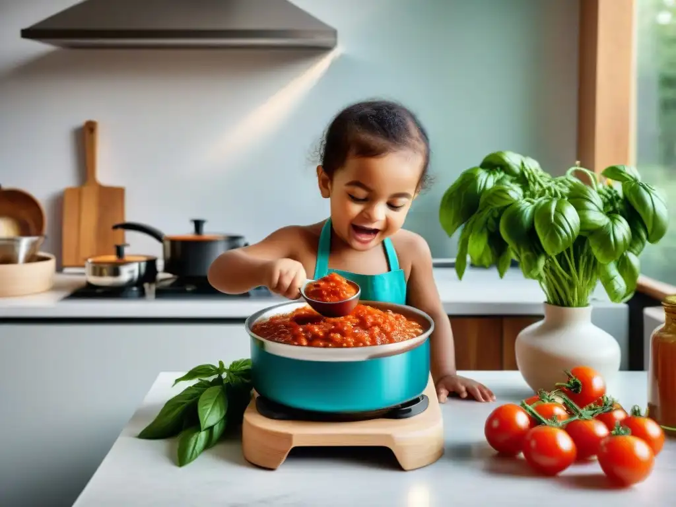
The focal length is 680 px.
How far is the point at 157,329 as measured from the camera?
2010 mm

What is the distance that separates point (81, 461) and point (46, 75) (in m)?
1.45

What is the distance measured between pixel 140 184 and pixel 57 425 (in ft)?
3.26

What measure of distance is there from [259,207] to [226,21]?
28.5 inches

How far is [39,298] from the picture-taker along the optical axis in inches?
82.0

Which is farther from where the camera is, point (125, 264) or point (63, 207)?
point (63, 207)

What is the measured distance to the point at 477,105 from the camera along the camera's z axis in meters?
2.64

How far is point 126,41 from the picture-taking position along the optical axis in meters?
2.39

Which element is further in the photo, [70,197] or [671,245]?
[70,197]

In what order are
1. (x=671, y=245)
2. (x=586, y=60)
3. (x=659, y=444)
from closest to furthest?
(x=659, y=444)
(x=671, y=245)
(x=586, y=60)

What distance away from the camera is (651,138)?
2312 millimetres

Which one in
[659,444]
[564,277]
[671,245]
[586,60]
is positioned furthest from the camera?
[586,60]

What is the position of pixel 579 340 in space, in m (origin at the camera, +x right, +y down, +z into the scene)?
(0.40, 0.15, 1.15)

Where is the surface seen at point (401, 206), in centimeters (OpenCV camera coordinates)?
(11, -8, 114)

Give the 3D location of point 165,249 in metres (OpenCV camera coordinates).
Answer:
(-0.55, -0.01, 2.17)

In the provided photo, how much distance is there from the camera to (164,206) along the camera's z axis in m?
2.66

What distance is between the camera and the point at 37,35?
224 cm

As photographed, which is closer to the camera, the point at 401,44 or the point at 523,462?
the point at 523,462

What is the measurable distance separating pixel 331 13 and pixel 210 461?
207 cm

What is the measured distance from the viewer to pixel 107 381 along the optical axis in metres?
2.03

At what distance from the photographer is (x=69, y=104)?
262cm

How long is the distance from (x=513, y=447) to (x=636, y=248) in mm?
422

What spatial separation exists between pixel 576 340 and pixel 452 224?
0.93ft
